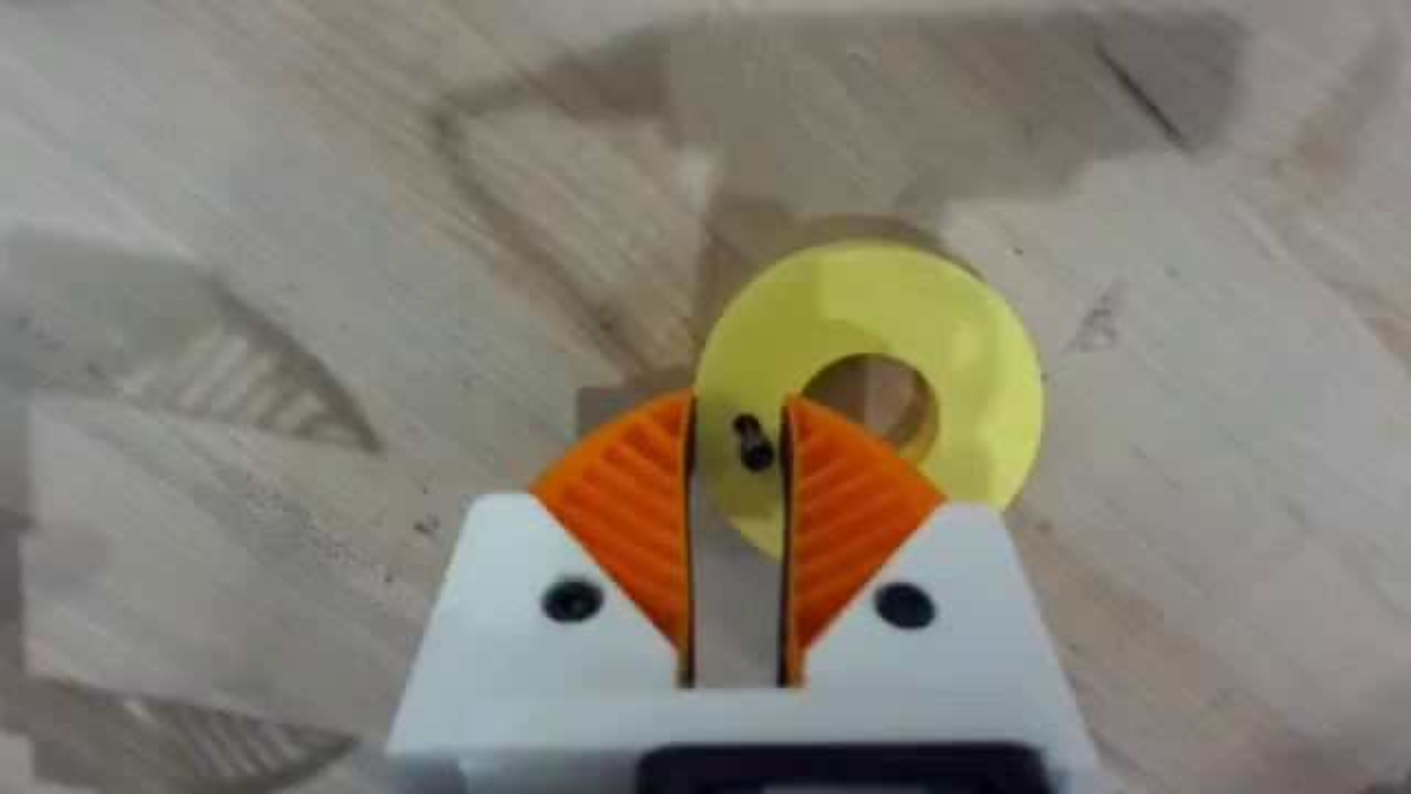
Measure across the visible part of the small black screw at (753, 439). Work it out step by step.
Physical span ≈ 1.3 cm
Endpoints: (748, 416), (760, 469)
Span in the image = sqrt((760 - 748)^2 + (469 - 416)^2) = 54 px
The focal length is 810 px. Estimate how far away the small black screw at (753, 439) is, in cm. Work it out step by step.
Depth = focal length * physical span / span in the image = 810 * 1.3 / 54 = 19.5 cm
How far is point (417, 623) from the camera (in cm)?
24.2
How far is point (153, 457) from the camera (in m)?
0.227
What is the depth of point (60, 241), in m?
0.208
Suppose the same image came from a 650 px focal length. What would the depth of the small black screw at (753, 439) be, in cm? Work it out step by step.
Depth = focal length * physical span / span in the image = 650 * 1.3 / 54 = 15.6 cm
